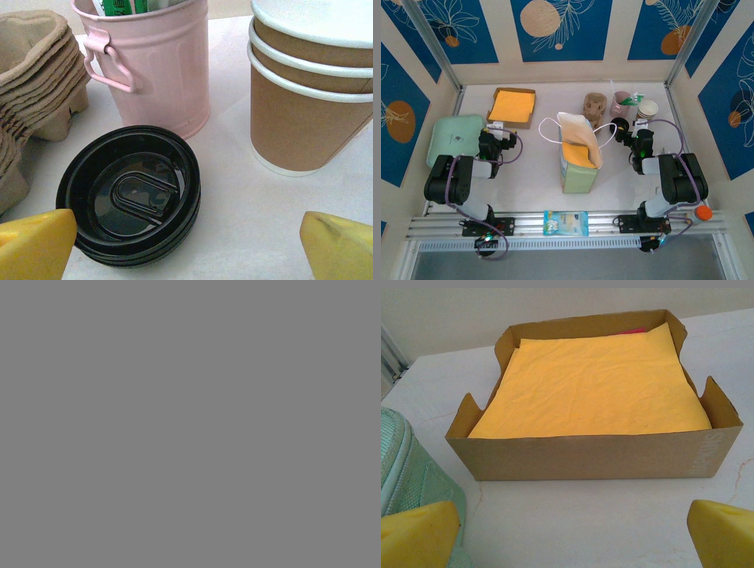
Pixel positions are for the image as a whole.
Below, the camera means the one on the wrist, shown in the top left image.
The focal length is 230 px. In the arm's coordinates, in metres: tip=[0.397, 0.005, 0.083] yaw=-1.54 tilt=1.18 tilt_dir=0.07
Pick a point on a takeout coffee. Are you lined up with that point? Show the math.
Takeout coffee: at (303, 128)
Spot straight below the gripper: (197, 263)
Offset right in the image ≈ 0.066 m
Offset up in the image ≈ 0.055 m
Image right, in the arm's axes = (cos(yaw), sin(yaw)) = (cos(-1.54), sin(-1.54)) = (0.031, -1.000)
Image up, in the arm's axes = (-sin(yaw), cos(yaw)) = (1.000, 0.031)
Move = offset right × image right + offset up × image up = 0.066 × (0.031, -1.000) + 0.055 × (1.000, 0.031) = (0.057, -0.064) m
Target = tip + move = (0.397, 0.005) + (0.057, -0.064) = (0.454, -0.059) m
Distance to move = √(0.057² + (-0.064)²) = 0.086 m
Lined up (within 0.02 m)? 0.086 ≥ 0.02, so no
